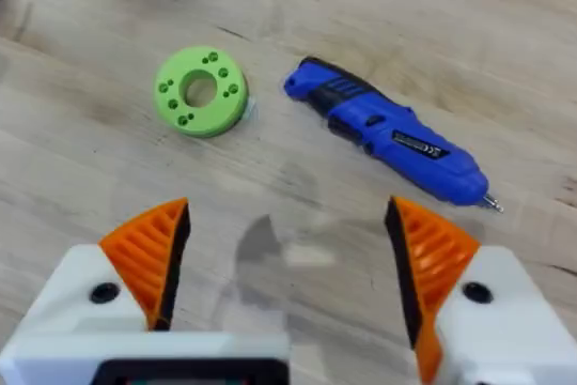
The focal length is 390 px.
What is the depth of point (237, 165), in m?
0.39
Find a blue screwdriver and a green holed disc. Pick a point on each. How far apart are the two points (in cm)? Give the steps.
Blue screwdriver: pixel (375, 122), depth ≈ 34.7 cm
Green holed disc: pixel (197, 63), depth ≈ 38.1 cm
Offset in the image plane ≈ 17.7 cm
Depth offset = 38.1 - 34.7 = 3.4 cm
Total distance = √(offset in the image plane² + depth offset²) = √(17.7² + 3.4²) = 18.0 cm
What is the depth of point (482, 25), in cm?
39.3
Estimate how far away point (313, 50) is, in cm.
39.8
